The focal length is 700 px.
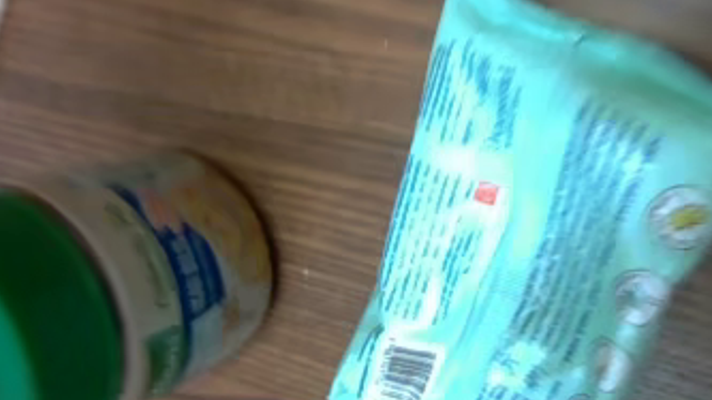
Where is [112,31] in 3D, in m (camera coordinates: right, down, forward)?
(-0.073, -0.051, 0.229)

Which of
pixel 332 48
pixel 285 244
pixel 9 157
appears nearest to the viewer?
pixel 332 48

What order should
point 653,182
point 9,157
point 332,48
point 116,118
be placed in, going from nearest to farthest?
point 653,182 < point 332,48 < point 116,118 < point 9,157

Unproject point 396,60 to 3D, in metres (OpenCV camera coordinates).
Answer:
(0.011, -0.036, 0.184)

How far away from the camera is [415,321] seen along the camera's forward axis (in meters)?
0.17

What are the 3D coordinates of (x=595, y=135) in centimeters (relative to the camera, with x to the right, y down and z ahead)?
(4.8, -1.3, 13.5)

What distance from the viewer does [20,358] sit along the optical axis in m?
0.15

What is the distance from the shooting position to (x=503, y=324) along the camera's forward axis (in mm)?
155

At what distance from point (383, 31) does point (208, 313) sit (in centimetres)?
8.7

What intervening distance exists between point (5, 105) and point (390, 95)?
14.6 cm

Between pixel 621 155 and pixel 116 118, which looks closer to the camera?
pixel 621 155

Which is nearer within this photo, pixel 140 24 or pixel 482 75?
pixel 482 75

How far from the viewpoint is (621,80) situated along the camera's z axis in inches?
5.38

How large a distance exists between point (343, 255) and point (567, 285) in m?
0.08

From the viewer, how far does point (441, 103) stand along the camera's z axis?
15.6cm

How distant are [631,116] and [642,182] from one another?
13mm

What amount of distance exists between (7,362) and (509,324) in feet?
0.34

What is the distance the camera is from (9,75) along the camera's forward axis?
25.5 cm

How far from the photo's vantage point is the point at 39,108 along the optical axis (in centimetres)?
25.2

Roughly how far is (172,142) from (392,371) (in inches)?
4.07

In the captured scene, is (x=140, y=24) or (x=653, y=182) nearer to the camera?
(x=653, y=182)

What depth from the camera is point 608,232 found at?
13.7cm

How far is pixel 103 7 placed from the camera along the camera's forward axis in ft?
0.75
